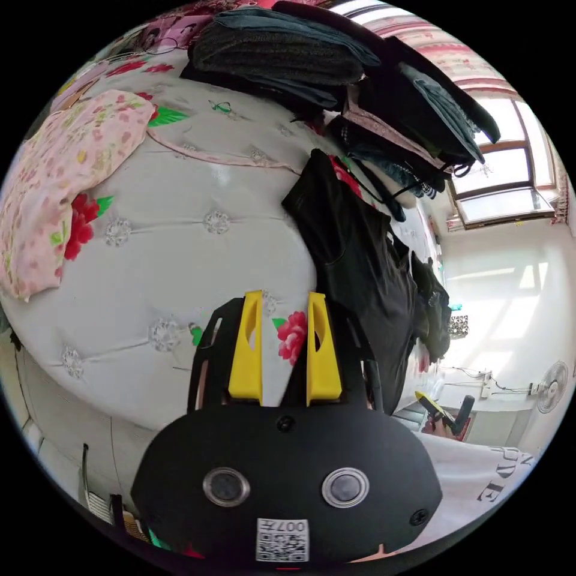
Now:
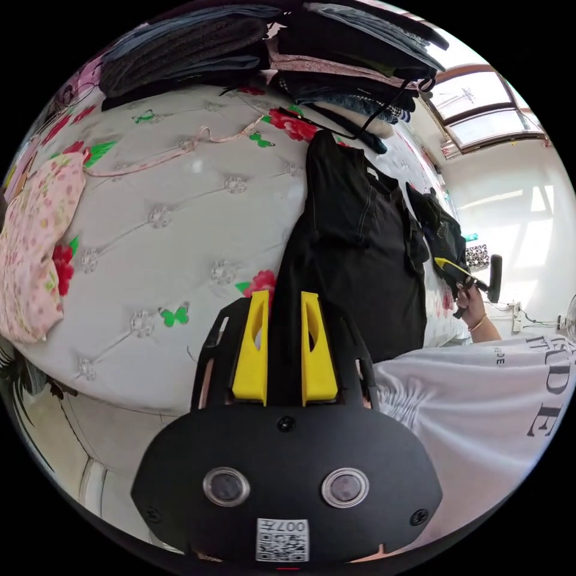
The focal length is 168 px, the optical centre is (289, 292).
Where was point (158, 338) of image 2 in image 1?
[180, 356]
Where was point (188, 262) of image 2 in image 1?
[234, 282]
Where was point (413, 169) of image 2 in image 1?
[419, 238]
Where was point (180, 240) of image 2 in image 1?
[232, 257]
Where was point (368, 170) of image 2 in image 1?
[387, 234]
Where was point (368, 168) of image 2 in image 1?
[388, 233]
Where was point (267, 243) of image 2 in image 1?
[307, 286]
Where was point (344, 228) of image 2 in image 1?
[366, 287]
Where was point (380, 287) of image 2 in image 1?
[379, 343]
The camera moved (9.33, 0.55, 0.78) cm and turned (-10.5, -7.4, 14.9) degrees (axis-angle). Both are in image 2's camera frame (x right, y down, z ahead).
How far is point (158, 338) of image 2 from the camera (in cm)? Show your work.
Match in image 1: (180, 356)
Lens distortion: too large to triangulate
Depth by eye ≈ 18.3 cm
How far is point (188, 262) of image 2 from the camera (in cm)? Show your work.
Match in image 1: (234, 282)
Lens distortion: too large to triangulate
Depth by eye ≈ 21.3 cm
